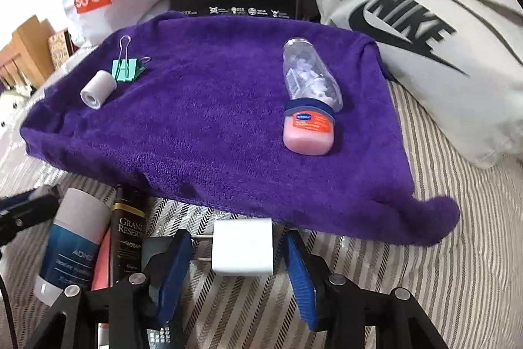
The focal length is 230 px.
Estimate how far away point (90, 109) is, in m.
0.201
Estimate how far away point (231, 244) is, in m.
0.106
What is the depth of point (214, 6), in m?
0.280
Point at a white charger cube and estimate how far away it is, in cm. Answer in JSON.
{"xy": [242, 243], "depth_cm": 10.6}
